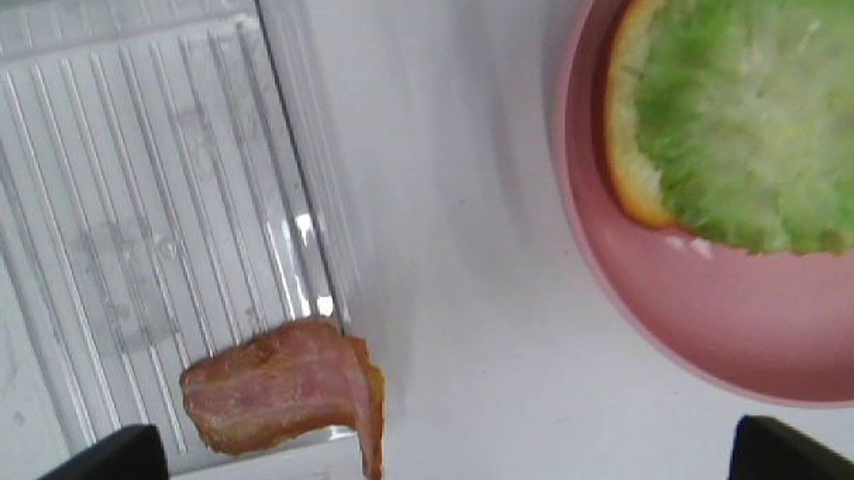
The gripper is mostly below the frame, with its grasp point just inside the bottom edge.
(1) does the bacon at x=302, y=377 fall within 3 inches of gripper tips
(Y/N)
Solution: N
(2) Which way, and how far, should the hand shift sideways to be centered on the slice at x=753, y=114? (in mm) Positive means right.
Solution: +110
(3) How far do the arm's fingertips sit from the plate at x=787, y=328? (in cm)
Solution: 21.4
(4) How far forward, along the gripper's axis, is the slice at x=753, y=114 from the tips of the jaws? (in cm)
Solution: 15.1
